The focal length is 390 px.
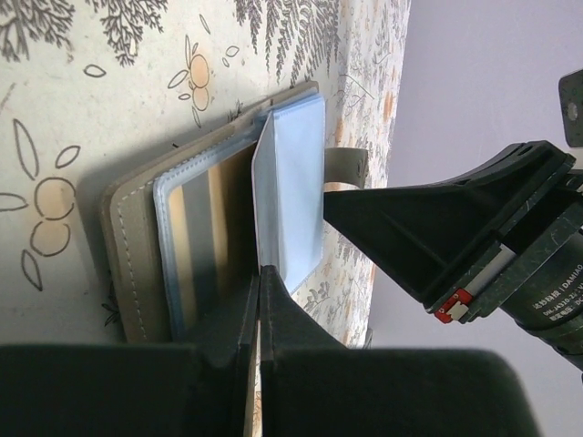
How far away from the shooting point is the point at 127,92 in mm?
91

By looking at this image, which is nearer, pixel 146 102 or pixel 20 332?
pixel 20 332

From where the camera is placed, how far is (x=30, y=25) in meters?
0.067

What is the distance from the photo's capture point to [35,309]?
2.95 inches

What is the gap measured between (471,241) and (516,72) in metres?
0.500

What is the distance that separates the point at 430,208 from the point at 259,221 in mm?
113

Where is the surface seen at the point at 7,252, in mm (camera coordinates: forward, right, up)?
(68, -52, -6)

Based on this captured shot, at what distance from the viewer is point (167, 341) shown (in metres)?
0.109

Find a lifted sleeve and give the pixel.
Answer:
(291,196)

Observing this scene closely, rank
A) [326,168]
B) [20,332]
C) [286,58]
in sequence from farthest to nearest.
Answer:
1. [326,168]
2. [286,58]
3. [20,332]

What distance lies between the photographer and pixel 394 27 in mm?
471

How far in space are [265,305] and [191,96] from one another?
65 millimetres

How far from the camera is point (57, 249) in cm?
7.8

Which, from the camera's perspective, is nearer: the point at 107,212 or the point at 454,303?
the point at 107,212

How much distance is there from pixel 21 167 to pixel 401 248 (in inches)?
7.54

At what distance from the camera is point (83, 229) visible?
0.274ft

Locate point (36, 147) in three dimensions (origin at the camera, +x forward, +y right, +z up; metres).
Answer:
(0.071, -0.048, 0.014)

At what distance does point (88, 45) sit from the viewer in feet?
0.259
